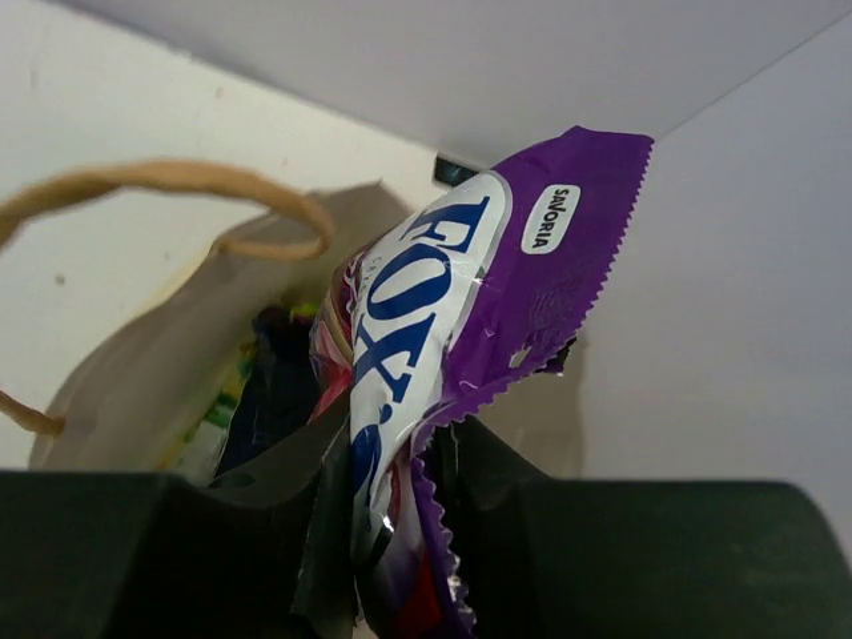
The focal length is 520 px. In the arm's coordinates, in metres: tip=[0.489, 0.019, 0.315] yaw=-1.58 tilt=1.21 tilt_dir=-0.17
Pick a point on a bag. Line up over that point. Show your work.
Bag: at (148, 360)
Where the gripper would land: (404, 385)
Error right in the picture ≈ -0.074 m
Error up in the picture ≈ 0.015 m
Picture right, in the arm's axes = (cos(yaw), sin(yaw)) = (cos(-1.58), sin(-1.58)) = (-0.009, -1.000)
Picture up, in the arm's axes = (-sin(yaw), cos(yaw)) = (1.000, -0.009)
Move = error right × picture right + error up × picture up = -0.074 × (-0.009, -1.000) + 0.015 × (1.000, -0.009) = (0.016, 0.074) m
Target = tip + move = (0.489, 0.019) + (0.016, 0.074) = (0.505, 0.093) m
Length of the move = √(0.016² + 0.074²) = 0.076 m
Lined up before the move (within 0.02 m)? 0.076 ≥ 0.02, so no
